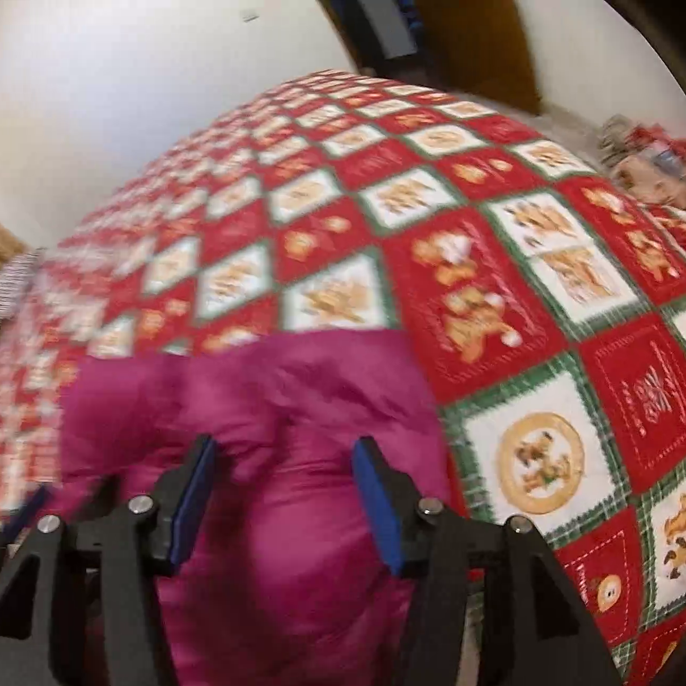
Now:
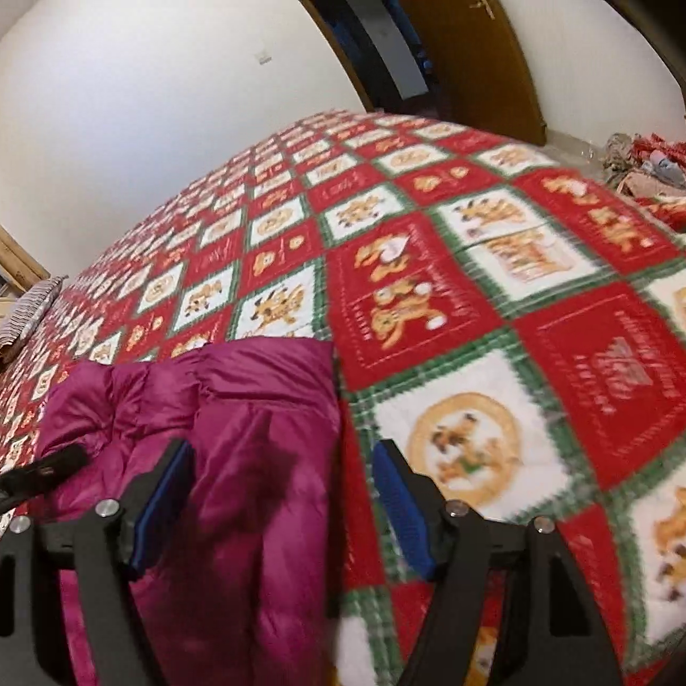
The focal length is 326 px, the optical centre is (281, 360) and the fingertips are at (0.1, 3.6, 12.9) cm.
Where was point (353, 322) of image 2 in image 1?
[428, 329]
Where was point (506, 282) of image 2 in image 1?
[566, 302]
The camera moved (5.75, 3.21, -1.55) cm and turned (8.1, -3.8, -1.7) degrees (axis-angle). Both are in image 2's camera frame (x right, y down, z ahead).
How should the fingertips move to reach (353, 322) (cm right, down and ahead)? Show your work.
In image 1: (428, 329)
Lens distortion: too large to triangulate
Depth ≈ 18.8 cm
Right of the camera ≈ 4.3 cm
Down from the camera ≈ -2.3 cm
Offset = (right, down, depth) − fingertips = (4.3, -2.3, 18.8) − (0.1, 3.6, 12.9) = (4.2, -5.9, 5.9) cm
Between the fingers? no
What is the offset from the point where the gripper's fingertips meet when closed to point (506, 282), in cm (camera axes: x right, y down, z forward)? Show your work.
In image 1: (566, 302)
Lens distortion: too large to triangulate
Depth ≈ 14.3 cm
Right of the camera ≈ 12.3 cm
Down from the camera ≈ -4.3 cm
Offset = (right, down, depth) − fingertips = (12.3, -4.3, 14.3) − (0.1, 3.6, 12.9) = (12.2, -7.9, 1.4) cm
Between the fingers? no
